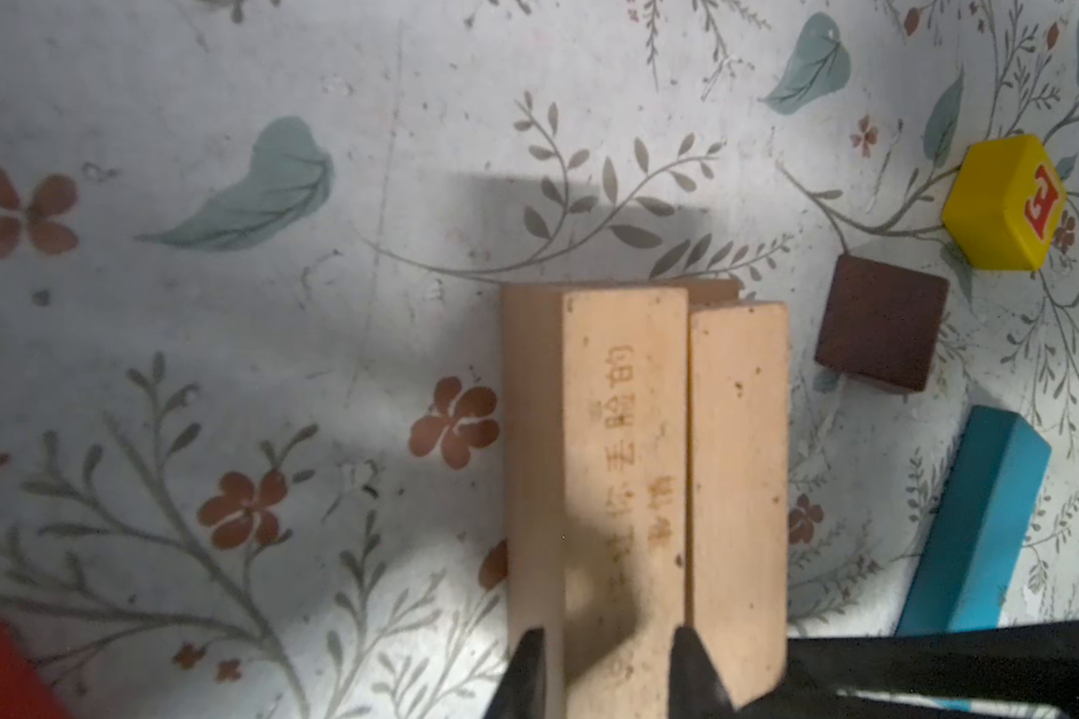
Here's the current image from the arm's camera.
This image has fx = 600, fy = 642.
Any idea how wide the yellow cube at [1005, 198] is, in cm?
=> It's about 3.3 cm across.
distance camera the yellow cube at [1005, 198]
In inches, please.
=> 6.9 in, roughly.
